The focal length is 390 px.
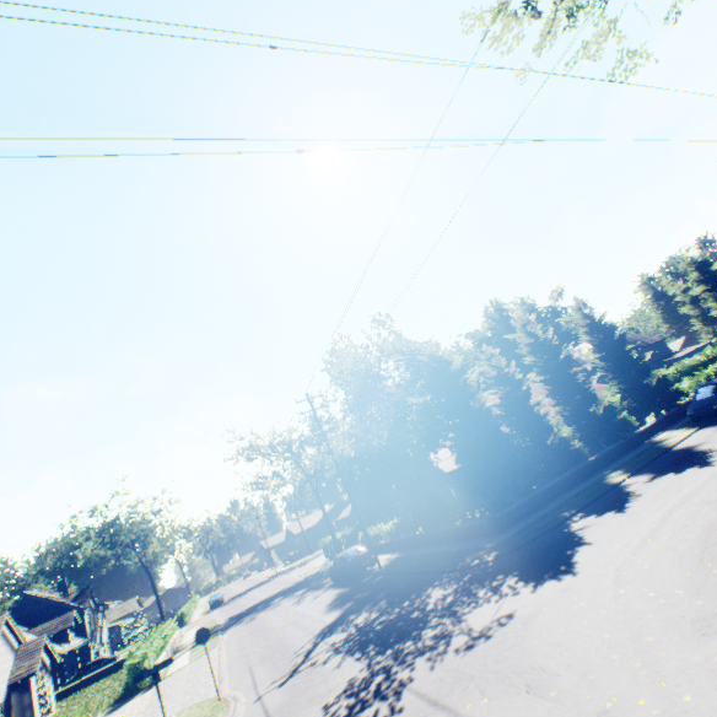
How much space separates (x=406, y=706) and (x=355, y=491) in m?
49.5

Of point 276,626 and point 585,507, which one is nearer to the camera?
point 585,507

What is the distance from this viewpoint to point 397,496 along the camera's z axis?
4518 centimetres

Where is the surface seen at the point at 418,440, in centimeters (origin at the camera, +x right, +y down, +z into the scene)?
(390, 546, 2591)

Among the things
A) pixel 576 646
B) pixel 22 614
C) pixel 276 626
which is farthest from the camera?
pixel 22 614

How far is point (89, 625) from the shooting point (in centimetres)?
4577

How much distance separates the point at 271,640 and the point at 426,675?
528 inches

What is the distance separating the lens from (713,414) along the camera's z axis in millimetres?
20927

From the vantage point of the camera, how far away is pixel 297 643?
15965 millimetres

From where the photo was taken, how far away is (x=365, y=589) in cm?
2024

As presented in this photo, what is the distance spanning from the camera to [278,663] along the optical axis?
47.8 ft

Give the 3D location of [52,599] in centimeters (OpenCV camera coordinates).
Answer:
(-3570, 2822, 4471)

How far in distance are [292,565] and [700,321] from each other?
86408 millimetres

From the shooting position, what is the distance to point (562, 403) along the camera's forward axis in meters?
25.3

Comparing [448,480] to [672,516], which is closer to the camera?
[672,516]

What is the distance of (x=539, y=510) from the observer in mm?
19085

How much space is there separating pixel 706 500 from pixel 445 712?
9.39 metres

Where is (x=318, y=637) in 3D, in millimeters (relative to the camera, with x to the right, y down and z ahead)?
(-1599, 11154, 15460)

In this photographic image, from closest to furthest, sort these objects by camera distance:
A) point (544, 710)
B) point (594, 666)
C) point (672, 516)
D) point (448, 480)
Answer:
point (544, 710) → point (594, 666) → point (672, 516) → point (448, 480)

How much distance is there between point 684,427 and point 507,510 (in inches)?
481

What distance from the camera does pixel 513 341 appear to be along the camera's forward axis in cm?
7658

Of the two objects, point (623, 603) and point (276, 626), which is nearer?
point (623, 603)

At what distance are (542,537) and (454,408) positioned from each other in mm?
8318
